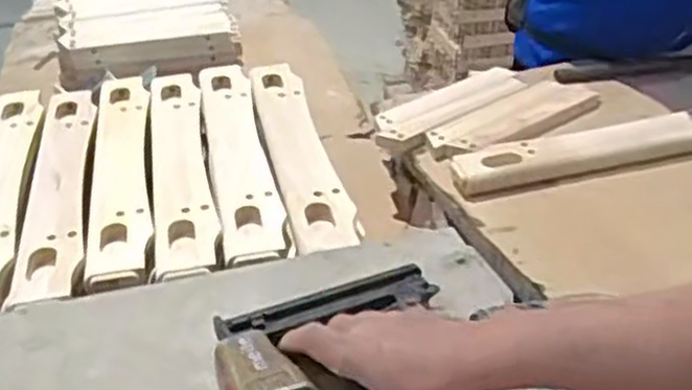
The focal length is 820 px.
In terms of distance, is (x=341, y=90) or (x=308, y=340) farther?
(x=341, y=90)

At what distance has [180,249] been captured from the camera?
0.87 metres

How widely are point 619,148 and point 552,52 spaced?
15.73 inches

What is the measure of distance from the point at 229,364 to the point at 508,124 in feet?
2.43

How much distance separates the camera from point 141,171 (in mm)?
991

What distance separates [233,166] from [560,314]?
563mm

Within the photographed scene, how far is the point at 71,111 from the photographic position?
3.738 ft

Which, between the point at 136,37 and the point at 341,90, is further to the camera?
the point at 341,90

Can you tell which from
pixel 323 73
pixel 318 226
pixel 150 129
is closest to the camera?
pixel 318 226

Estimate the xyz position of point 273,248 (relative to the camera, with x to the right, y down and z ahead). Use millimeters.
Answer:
(-77, 56, 866)

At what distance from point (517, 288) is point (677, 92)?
0.57m

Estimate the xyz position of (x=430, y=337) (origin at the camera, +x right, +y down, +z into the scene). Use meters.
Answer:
(0.056, 0.095, 0.550)

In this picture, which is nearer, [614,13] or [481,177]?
[481,177]

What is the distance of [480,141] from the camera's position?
47.39 inches

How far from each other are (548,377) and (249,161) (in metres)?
0.57

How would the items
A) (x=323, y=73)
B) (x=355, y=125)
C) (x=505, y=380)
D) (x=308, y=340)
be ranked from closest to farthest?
(x=505, y=380), (x=308, y=340), (x=355, y=125), (x=323, y=73)

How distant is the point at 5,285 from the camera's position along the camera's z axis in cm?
82.4

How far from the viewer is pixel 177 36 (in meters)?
1.33

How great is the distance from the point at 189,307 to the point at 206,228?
0.526 ft

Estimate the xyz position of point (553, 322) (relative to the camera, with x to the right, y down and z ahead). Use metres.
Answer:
(0.127, 0.078, 0.507)

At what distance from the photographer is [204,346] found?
701mm

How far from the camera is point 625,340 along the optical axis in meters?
0.48

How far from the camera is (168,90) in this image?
1.18m
